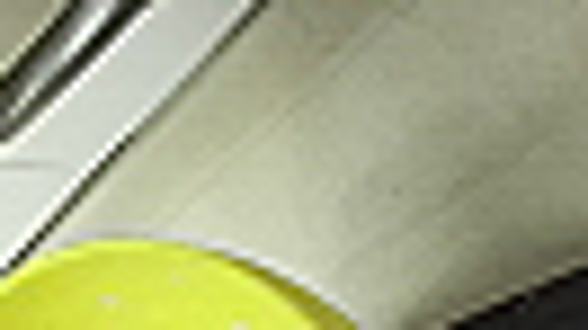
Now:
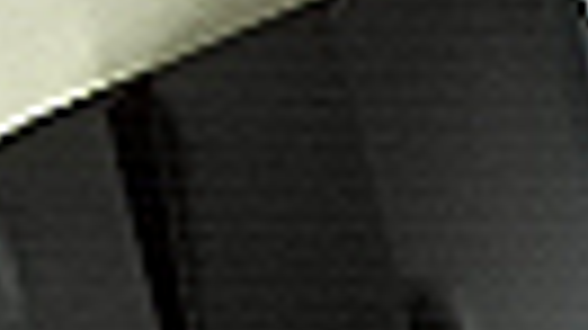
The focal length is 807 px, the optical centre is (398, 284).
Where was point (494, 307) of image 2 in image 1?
out of view
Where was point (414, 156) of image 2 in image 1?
out of view
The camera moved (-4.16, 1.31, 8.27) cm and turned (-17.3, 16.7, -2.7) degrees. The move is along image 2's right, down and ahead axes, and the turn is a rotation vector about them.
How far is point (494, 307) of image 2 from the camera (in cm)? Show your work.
Same point in image 1: out of view, so can't triangulate
Depth ≈ 47.2 cm
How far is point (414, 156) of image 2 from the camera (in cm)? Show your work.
Same point in image 1: out of view, so can't triangulate
Depth ≈ 48.1 cm
